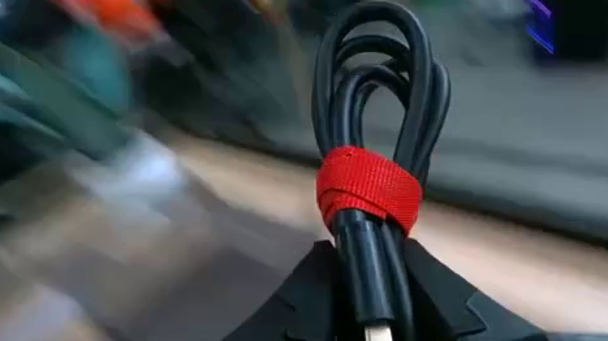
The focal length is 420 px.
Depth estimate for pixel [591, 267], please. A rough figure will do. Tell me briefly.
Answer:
27 cm or so.
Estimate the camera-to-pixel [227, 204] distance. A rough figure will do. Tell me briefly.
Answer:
About 51 cm.
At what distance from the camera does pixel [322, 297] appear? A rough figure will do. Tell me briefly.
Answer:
The depth is 7 cm.
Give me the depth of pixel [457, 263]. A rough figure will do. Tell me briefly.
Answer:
31 cm or so.
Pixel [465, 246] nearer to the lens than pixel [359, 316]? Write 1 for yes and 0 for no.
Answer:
0
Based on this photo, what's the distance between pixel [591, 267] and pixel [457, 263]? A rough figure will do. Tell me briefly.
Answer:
They're about 9 cm apart.
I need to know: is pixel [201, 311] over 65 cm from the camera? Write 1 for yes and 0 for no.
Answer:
0
